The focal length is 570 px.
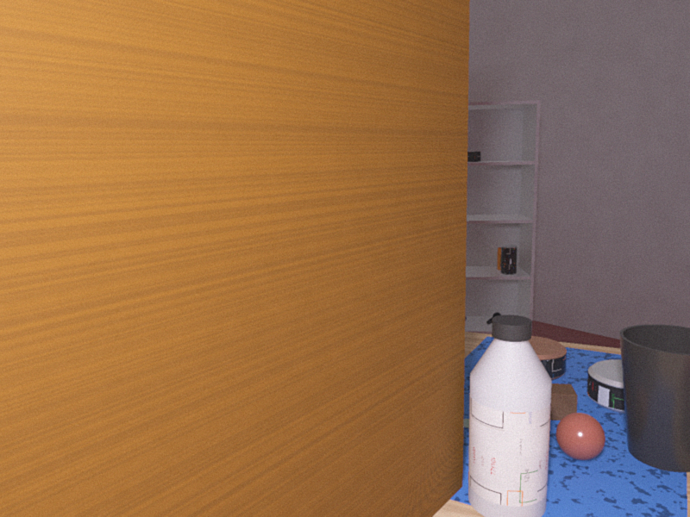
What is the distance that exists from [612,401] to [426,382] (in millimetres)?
313

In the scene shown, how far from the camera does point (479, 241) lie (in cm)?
263.3

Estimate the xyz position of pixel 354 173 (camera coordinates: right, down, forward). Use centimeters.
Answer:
(0.6, -5.0, 33.6)

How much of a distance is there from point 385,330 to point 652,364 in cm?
27.1

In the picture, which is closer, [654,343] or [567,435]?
[567,435]

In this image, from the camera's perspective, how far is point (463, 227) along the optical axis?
45.2cm

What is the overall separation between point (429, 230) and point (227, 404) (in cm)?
20.2

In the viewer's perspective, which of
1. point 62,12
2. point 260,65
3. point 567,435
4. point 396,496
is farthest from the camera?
point 567,435

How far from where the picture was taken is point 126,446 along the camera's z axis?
0.764 feet

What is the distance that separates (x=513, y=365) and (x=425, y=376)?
68 mm

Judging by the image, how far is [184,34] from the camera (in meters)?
0.236

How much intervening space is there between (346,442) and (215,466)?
10.4 cm

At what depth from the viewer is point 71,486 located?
0.708ft

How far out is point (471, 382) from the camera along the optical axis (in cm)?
45.6

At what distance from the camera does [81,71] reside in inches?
8.06

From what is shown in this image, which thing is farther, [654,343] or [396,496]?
[654,343]

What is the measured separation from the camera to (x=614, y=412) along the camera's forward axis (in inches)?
24.79

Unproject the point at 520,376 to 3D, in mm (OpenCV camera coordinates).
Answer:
(132, 89, 430)

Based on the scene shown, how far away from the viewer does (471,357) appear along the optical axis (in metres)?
0.810

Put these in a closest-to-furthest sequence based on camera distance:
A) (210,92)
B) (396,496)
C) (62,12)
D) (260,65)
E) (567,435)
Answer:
1. (62,12)
2. (210,92)
3. (260,65)
4. (396,496)
5. (567,435)

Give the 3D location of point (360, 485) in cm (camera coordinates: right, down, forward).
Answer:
(1.0, 14.7, 37.1)

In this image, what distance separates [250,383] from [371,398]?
111 millimetres
